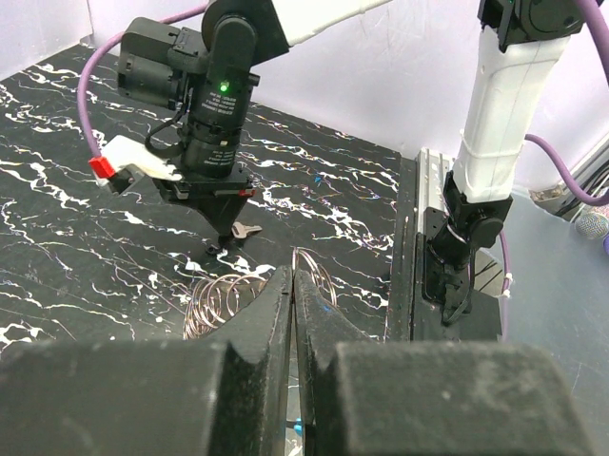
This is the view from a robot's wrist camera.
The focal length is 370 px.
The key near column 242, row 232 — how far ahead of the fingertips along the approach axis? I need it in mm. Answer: 247 millimeters along the approach axis.
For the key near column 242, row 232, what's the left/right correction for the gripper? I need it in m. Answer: 0.075 meters to the left or so.
